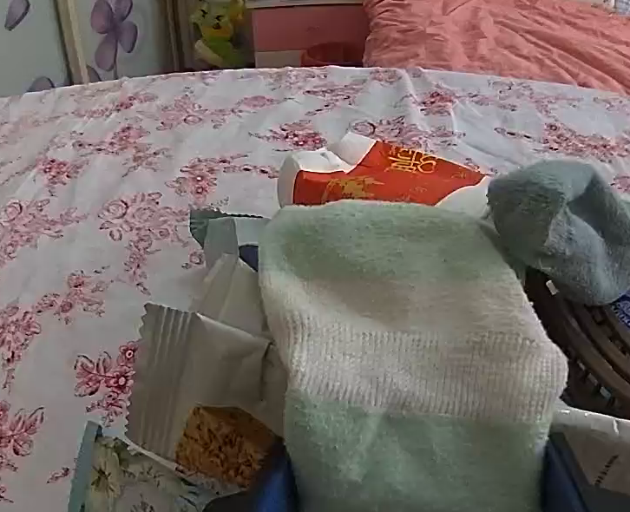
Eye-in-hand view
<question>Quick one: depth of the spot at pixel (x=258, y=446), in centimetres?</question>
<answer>11.8 centimetres</answer>
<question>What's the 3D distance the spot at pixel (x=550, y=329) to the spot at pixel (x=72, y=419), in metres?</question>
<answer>0.168 metres</answer>
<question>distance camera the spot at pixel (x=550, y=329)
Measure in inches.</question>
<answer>6.2 inches</answer>
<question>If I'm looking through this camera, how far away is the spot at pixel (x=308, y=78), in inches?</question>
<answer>15.6 inches</answer>
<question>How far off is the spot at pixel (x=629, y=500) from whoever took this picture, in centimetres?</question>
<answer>7.7 centimetres</answer>
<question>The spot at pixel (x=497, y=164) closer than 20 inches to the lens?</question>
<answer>yes</answer>
